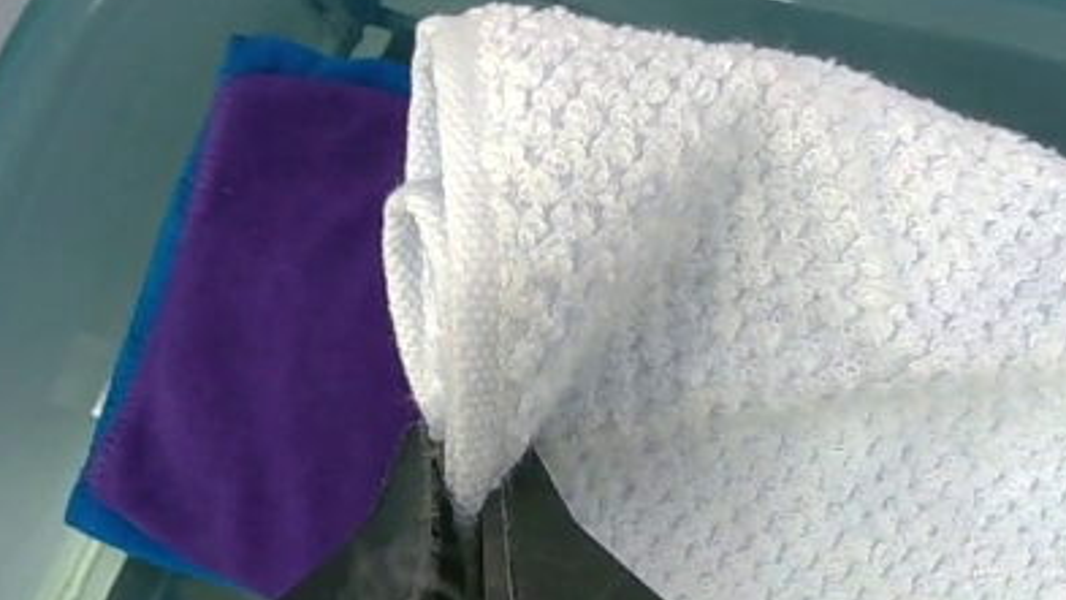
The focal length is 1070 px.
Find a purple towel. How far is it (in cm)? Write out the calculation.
Location: (245, 449)
Edges: (208, 569), (377, 90)
Span in pixels = sqrt((377 - 208)**2 + (569 - 90)**2) = 508 px
Physical span ~ 15.1 cm
Depth = focal length * physical span / span in pixels = 1070 * 15.1 / 508 = 31.8 cm
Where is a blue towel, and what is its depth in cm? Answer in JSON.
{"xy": [253, 55], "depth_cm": 33.8}
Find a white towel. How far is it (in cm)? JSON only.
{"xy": [831, 346], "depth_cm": 15.8}
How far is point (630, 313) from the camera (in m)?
0.149
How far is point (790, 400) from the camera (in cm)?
16.0
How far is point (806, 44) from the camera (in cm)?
26.4
